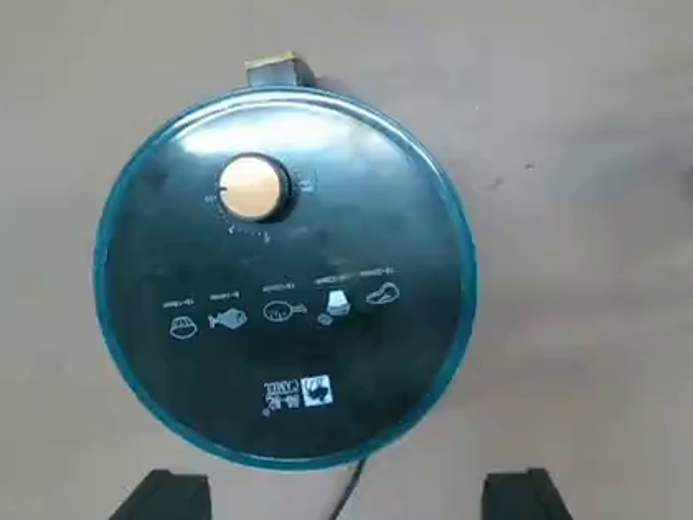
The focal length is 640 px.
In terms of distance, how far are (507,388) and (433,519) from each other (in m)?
0.152

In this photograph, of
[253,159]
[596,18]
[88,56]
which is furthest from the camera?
[88,56]

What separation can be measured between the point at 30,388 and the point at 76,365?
0.056 metres

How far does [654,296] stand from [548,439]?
0.169 metres

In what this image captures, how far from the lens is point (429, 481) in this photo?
0.616 meters

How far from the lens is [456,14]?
22.43 inches

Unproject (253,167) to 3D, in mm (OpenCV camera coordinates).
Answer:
(-45, -45, 319)

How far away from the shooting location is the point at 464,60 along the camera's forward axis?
0.573 m

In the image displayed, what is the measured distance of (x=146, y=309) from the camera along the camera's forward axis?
35.5cm

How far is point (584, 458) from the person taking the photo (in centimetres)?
59.5

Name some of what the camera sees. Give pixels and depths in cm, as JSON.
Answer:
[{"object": "black top panel", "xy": [289, 359], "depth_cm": 34.8}]

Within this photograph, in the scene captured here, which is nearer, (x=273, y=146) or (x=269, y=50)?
(x=273, y=146)

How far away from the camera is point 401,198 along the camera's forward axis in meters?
0.333

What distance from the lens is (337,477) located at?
0.628 metres

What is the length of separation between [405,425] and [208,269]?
135mm

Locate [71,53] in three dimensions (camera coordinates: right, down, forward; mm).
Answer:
(-254, -192, 617)

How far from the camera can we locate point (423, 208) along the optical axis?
1.091ft

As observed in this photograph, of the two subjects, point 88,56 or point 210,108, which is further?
point 88,56
